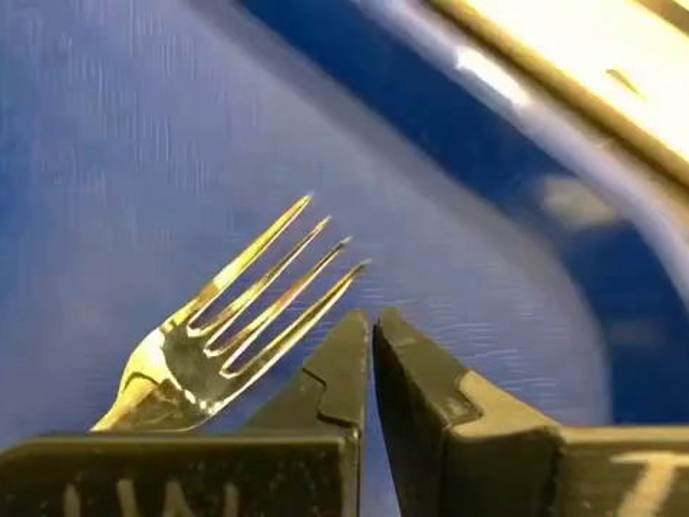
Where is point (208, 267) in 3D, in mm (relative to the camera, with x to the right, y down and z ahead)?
(-36, 2, 124)

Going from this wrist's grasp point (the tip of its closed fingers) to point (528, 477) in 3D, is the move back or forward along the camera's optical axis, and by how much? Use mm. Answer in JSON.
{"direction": "back", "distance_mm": 70}

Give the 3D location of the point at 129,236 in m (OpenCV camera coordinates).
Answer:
(-0.057, -0.006, 0.123)

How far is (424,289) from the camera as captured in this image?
5.11 inches

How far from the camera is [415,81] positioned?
13.3 centimetres

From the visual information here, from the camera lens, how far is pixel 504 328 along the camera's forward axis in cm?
13.1

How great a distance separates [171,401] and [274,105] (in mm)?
85

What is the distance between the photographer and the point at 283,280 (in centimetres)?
12.6

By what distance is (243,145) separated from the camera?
131 millimetres

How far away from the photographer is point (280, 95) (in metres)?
0.14

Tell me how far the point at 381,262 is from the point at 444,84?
5.3 cm

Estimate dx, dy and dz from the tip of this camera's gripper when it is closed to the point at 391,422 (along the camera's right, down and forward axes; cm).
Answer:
(0.1, 1.2, -2.2)

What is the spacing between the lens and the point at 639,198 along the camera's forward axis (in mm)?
127

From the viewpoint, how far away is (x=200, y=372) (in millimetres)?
118

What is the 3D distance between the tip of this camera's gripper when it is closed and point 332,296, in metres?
0.02

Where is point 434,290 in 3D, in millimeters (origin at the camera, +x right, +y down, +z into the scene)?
(25, 9, 130)

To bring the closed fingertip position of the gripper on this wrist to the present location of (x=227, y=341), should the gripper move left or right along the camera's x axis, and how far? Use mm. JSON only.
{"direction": "left", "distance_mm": 38}

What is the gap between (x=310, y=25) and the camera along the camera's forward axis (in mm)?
135

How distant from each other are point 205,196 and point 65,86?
0.165 feet

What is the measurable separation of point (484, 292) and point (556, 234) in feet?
0.09

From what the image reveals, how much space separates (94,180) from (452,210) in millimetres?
100

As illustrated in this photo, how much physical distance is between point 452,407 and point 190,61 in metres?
0.12
